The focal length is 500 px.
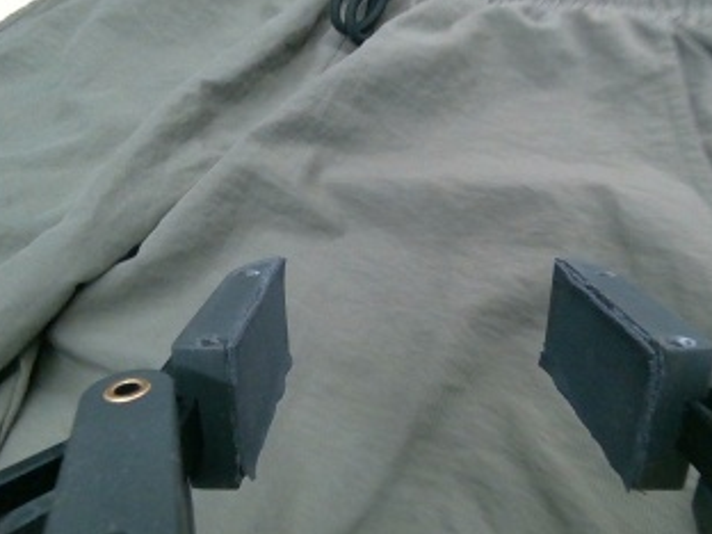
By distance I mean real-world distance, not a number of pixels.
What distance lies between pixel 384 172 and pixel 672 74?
0.146 m

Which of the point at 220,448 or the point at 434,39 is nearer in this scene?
the point at 220,448

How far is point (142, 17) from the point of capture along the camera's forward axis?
28.8cm

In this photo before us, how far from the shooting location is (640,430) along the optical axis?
73 millimetres

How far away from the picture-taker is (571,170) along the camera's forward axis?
0.198m

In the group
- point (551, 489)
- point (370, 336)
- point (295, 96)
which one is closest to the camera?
point (551, 489)

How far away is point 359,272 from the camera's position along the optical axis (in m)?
0.184

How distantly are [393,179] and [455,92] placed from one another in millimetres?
59

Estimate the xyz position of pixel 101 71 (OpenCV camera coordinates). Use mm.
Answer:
(-134, -104, 267)

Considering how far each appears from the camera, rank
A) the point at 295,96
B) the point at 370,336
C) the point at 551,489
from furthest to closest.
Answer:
the point at 295,96, the point at 370,336, the point at 551,489

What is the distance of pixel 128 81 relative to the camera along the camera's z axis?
0.262 meters

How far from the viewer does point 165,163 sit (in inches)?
7.73

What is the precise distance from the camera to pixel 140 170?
0.192 m

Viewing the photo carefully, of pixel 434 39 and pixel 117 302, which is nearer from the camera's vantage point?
pixel 117 302

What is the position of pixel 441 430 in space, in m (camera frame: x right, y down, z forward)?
(0.027, 0.051, 0.156)

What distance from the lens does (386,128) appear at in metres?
0.215

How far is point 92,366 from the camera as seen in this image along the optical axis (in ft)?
0.572

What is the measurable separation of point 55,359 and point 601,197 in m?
0.206

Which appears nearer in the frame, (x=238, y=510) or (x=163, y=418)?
(x=163, y=418)

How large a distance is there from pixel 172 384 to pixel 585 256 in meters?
0.151

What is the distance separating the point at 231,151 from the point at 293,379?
92 millimetres

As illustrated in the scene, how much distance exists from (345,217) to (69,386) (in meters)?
0.114

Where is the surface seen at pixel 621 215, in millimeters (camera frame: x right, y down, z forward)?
(98, -19, 178)
